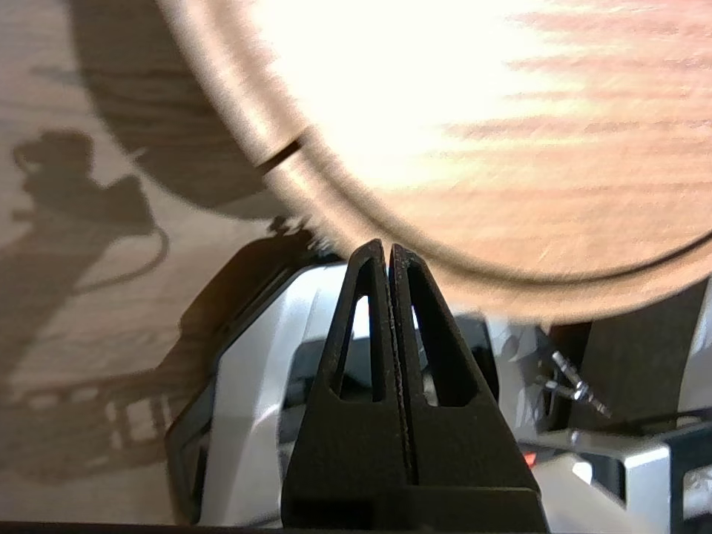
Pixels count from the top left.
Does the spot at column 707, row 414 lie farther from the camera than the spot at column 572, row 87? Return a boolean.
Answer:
true
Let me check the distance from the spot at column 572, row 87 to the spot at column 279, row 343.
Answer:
around 0.460 metres
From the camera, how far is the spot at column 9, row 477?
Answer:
around 0.826 metres
